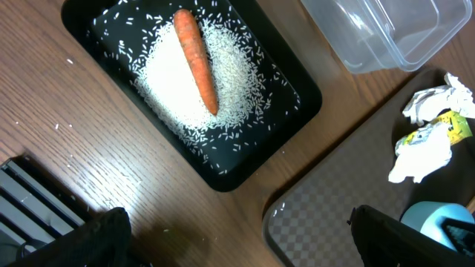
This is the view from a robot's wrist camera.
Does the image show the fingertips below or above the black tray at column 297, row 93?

below

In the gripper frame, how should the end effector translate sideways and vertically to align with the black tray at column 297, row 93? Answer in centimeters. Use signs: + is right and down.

8.3, 2.7

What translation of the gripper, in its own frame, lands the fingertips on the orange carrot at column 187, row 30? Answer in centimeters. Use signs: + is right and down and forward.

-6.1, -5.8, 23.4

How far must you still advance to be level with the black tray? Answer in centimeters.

26.4

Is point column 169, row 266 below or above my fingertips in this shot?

below

